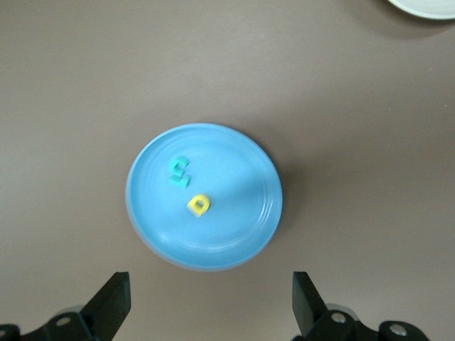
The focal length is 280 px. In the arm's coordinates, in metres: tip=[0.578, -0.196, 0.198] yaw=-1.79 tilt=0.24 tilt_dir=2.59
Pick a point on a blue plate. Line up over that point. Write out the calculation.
Blue plate: pixel (242, 227)
Where the gripper would land: (233, 173)
Offset right in the picture ≈ 0.010 m
Offset up in the picture ≈ -0.077 m
Picture right, in the arm's axes = (cos(yaw), sin(yaw)) = (cos(-1.79), sin(-1.79)) = (-0.217, -0.976)
Picture up, in the arm's axes = (-sin(yaw), cos(yaw)) = (0.976, -0.217)
Move = offset right * picture right + offset up * picture up = 0.010 * (-0.217, -0.976) + (-0.077) * (0.976, -0.217) = (-0.077, 0.007) m
Goal = tip + move = (0.578, -0.196) + (-0.077, 0.007) = (0.501, -0.189) m
Length of the move = sqrt((-0.077)^2 + 0.007^2) = 0.077 m
Lined up before moving (within 0.02 m)? 0.077 >= 0.02, so no
